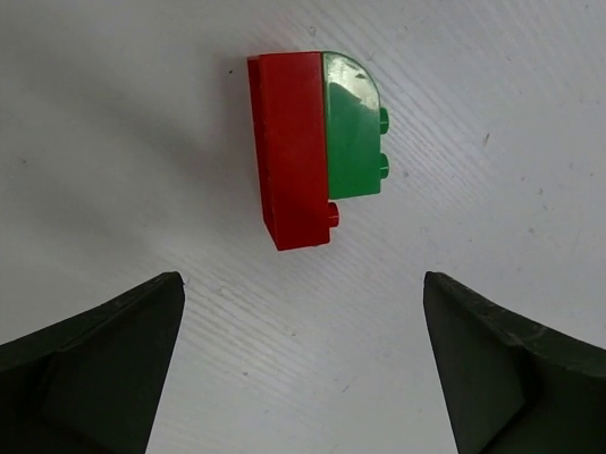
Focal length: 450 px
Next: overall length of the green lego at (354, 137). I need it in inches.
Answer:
I'd say 1.7 inches.
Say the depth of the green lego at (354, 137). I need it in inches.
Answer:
Roughly 5.7 inches from the viewpoint.
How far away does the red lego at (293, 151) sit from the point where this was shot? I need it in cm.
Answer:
Around 14.1 centimeters.
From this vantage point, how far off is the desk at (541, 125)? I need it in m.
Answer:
Maybe 0.201 meters.
